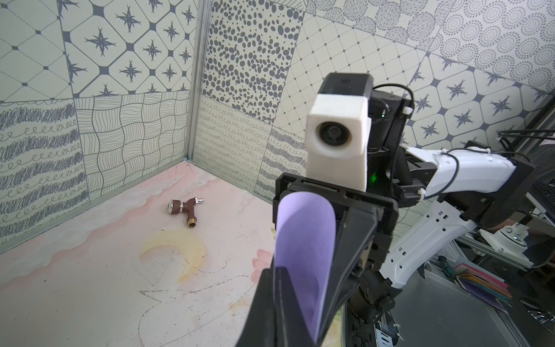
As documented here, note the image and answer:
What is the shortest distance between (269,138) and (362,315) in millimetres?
582

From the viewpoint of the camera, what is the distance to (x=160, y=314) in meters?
0.386

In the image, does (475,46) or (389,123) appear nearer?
(389,123)

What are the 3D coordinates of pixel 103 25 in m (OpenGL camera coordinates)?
(-0.379, 0.298, -0.432)

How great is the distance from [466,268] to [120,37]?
4.220 ft

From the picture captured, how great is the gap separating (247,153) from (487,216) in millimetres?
696

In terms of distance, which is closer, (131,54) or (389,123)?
(389,123)

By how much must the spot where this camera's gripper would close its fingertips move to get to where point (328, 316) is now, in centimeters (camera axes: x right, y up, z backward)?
(3.0, -2.6, -1.3)

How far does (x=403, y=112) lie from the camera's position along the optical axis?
20.1 cm

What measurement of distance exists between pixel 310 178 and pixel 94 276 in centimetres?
50.4

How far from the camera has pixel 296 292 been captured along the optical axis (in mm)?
88

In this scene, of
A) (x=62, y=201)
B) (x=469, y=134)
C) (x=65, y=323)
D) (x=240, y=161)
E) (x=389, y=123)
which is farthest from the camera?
(x=240, y=161)

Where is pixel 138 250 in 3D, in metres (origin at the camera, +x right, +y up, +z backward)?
(-0.328, -0.185, -0.472)

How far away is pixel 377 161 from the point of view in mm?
222

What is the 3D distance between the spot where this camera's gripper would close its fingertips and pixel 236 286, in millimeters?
446

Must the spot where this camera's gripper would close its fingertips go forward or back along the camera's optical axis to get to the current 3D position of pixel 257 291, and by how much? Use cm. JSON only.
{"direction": "back", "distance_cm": 1.7}

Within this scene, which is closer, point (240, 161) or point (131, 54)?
point (131, 54)

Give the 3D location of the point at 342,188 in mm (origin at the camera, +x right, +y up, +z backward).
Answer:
(57, -15, -163)

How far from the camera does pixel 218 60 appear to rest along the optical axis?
72.4 centimetres

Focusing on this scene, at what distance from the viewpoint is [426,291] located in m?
0.643

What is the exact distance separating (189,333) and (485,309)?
36.42 inches

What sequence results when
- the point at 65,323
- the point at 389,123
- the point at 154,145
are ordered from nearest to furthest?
the point at 389,123, the point at 65,323, the point at 154,145

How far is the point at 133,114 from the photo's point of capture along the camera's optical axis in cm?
58.1

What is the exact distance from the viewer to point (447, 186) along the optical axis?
28.3 centimetres

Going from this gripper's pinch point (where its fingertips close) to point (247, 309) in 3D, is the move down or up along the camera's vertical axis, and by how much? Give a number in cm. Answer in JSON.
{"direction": "down", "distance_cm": 24.7}

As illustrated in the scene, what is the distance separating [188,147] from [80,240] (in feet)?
1.641

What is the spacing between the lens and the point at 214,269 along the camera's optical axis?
49.2 cm
